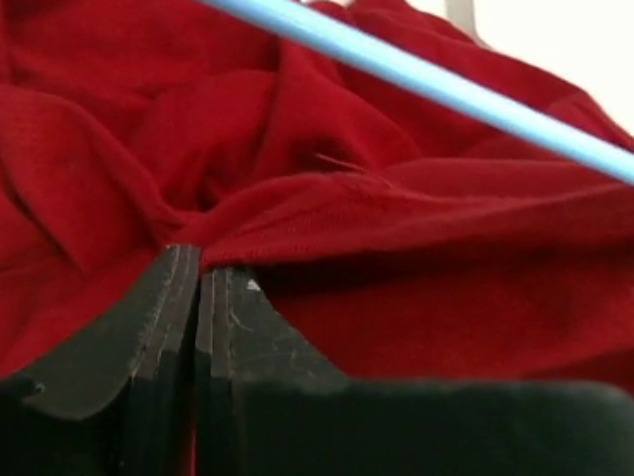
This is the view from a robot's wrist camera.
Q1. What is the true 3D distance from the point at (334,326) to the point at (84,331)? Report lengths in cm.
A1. They're about 7.1 cm apart.

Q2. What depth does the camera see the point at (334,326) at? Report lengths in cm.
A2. It's about 15.2 cm away.

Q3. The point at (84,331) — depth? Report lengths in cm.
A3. The camera is 9.1 cm from the point at (84,331).

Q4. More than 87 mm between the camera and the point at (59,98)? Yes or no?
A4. yes

